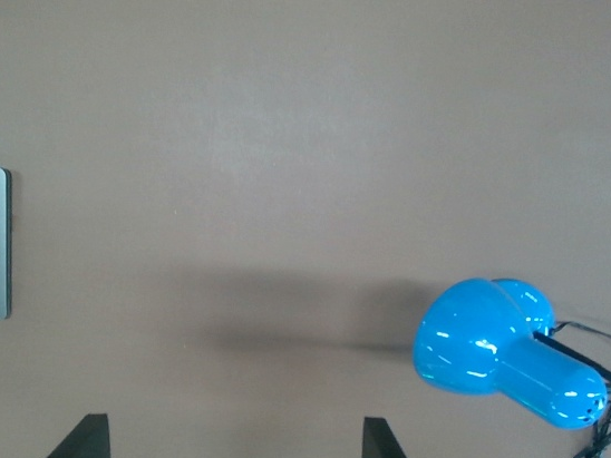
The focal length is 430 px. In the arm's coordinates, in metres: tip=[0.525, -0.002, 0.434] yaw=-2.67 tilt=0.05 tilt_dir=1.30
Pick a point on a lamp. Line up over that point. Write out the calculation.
Lamp: at (506, 351)
Spot straight below the gripper: (268, 264)
Error right in the image ~ 0.205 m
Error up in the image ~ -0.039 m
Image right, in the arm's axes = (cos(yaw), sin(yaw)) = (cos(-2.67), sin(-2.67)) = (-0.891, -0.454)
Image up, in the arm's axes = (-sin(yaw), cos(yaw)) = (0.454, -0.891)
Move = error right * image right + error up * image up = 0.205 * (-0.891, -0.454) + (-0.039) * (0.454, -0.891) = (-0.200, -0.058) m
Target = tip + move = (0.525, -0.002) + (-0.200, -0.058) = (0.325, -0.060) m
Length of the move = sqrt((-0.200)**2 + (-0.058)**2) = 0.208 m
Lined up to begin with (within 0.02 m)? 0.208 >= 0.02, so no
